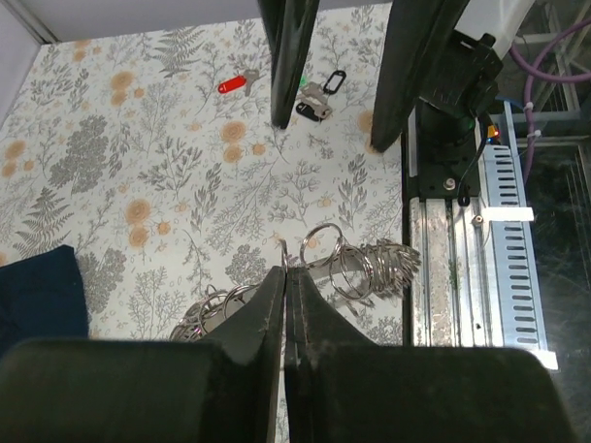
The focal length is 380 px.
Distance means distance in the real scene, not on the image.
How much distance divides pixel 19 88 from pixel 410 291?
0.799 metres

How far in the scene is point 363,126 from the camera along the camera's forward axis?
1.722 feet

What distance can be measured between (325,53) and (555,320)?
0.477m

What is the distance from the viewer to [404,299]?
42.0 centimetres

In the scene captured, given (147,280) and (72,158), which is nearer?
(147,280)

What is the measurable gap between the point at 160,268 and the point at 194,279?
2.09 inches

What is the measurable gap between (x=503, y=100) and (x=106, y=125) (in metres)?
0.607

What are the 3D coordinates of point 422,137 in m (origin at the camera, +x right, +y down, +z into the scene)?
(0.163, -0.108, 0.484)

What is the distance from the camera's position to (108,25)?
2.480 feet

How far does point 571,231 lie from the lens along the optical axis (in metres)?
0.413

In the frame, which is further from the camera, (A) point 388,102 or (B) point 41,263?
(B) point 41,263

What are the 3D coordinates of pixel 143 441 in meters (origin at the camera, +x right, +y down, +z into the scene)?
(-0.012, 0.017, 0.028)

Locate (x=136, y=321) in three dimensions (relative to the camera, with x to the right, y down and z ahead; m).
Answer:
(-0.201, 0.126, 0.471)

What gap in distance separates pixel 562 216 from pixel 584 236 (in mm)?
29

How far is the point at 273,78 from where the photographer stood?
11.4cm

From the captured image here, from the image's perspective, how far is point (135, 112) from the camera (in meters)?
0.628

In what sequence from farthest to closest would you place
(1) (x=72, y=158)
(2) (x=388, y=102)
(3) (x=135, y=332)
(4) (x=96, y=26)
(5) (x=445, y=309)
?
(4) (x=96, y=26)
(1) (x=72, y=158)
(3) (x=135, y=332)
(5) (x=445, y=309)
(2) (x=388, y=102)

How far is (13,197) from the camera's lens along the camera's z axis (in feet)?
1.982

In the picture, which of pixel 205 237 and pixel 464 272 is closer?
pixel 464 272

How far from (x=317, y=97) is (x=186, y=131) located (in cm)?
20.8

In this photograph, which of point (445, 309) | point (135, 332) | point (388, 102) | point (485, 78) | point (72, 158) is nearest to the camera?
point (388, 102)

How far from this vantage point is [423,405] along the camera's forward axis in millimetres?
30

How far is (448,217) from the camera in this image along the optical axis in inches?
17.67
